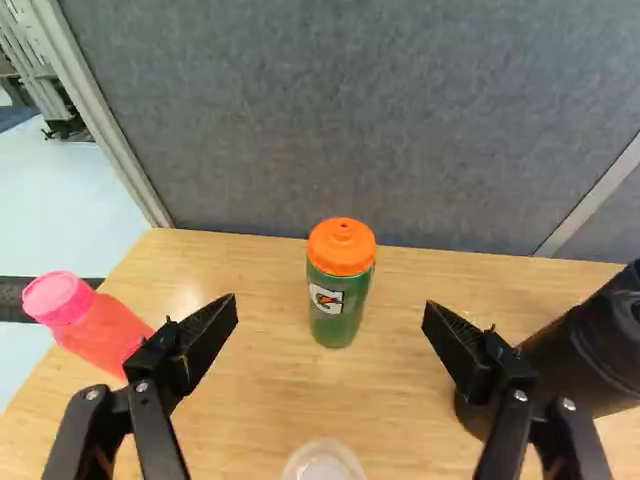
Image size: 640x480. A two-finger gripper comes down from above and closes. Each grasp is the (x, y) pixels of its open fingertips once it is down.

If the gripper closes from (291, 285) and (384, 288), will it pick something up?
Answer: No

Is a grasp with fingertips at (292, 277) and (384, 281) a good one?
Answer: No

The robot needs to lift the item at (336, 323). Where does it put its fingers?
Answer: [[298, 250], [384, 258]]

